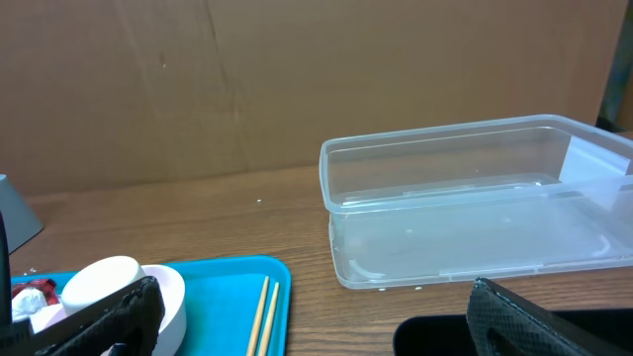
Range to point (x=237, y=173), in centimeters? 65.2 cm
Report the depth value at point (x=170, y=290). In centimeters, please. 30.1 cm
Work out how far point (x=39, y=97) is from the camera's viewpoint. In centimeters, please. 59.0 cm
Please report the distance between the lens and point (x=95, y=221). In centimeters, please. 55.2 cm
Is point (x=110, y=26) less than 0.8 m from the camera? yes
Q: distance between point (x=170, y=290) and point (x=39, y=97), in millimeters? 537 mm
